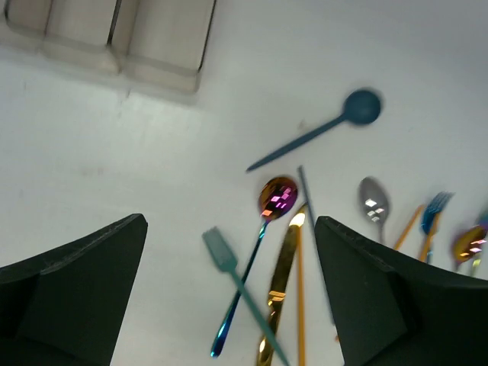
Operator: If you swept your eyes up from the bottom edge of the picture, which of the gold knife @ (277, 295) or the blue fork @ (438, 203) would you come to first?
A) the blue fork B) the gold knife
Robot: B)
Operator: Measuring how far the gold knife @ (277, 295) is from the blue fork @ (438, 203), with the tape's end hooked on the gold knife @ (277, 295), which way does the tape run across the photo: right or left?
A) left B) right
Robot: B)
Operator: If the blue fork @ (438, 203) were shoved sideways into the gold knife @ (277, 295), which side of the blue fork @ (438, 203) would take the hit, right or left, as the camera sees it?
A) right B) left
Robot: B)
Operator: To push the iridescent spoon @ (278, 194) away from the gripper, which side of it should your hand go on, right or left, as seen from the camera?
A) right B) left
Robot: B)
